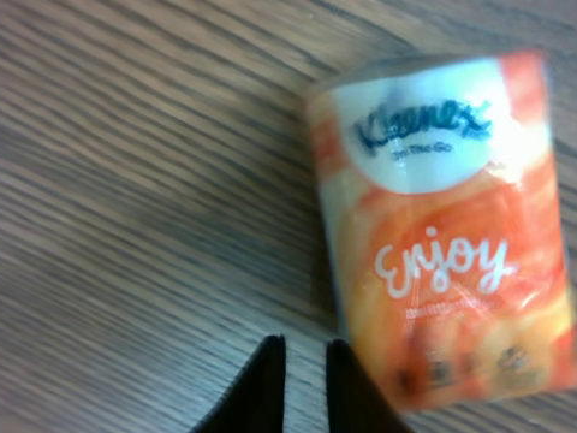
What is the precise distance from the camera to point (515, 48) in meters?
0.098

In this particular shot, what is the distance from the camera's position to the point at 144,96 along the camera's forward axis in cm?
11.4

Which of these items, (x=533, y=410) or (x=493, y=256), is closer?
(x=493, y=256)

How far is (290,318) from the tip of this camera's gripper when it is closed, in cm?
2.1

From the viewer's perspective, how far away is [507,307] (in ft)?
0.255

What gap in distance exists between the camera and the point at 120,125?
11.6cm

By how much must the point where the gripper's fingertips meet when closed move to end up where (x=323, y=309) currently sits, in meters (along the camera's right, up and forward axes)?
(0.006, 0.007, 0.019)

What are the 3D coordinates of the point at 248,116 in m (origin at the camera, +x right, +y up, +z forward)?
(-0.011, 0.028, 0.110)

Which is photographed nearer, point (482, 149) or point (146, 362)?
point (482, 149)

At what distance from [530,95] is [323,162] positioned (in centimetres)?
4.4

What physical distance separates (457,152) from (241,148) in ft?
0.195

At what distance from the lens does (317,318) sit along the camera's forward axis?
114 millimetres

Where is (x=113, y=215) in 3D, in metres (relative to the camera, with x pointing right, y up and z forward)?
(-0.052, 0.000, 0.120)

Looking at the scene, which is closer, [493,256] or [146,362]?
[493,256]

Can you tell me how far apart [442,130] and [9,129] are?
0.124m

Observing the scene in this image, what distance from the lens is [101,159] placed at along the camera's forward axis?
11.8 cm

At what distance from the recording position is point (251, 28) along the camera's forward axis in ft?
0.351

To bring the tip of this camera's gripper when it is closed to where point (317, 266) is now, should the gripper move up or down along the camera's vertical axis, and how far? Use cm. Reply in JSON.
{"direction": "up", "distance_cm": 2.0}

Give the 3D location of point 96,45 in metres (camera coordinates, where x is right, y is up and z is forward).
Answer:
(-0.055, 0.049, 0.114)

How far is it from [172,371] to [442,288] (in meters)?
0.088

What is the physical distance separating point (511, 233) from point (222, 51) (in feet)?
0.284

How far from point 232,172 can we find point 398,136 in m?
0.052

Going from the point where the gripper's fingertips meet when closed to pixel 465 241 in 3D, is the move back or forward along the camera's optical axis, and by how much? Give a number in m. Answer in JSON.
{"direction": "back", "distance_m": 0.017}

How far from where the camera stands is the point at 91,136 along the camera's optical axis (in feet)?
0.385

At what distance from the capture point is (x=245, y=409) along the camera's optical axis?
0.200 feet
